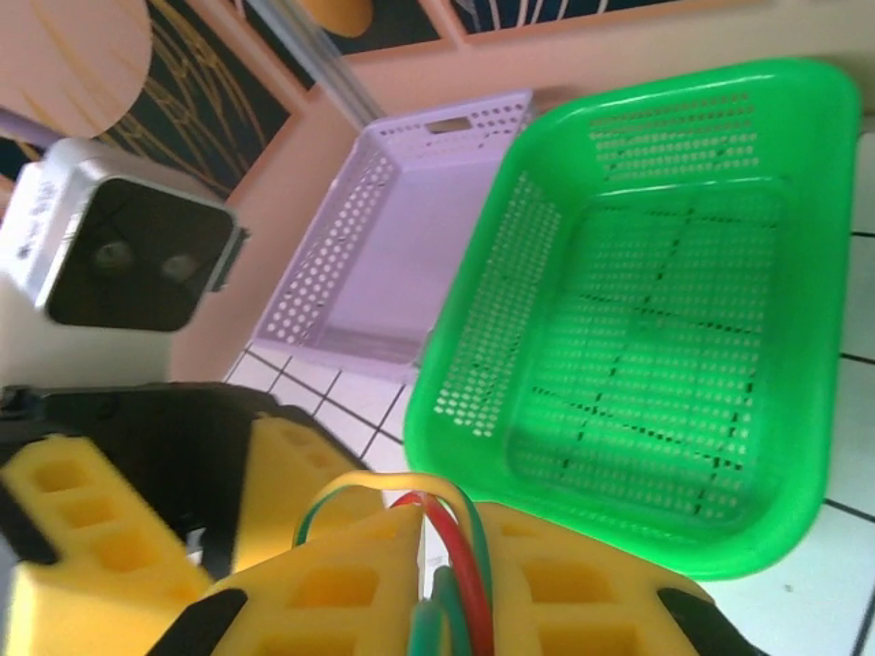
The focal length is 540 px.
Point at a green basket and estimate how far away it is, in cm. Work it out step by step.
Position in the image: (626, 383)
Opposite edges: (480, 219), (837, 348)
Span in pixels = √((837 − 480)² + (348 − 219)²) = 380 px
Actual span ≈ 28.1 cm
Distance from the camera = focal length × actual span / span in pixels = 540 × 28.1 / 380 = 39.9 cm
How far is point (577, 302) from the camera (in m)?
0.495
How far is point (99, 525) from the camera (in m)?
0.102
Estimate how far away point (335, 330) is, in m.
0.670
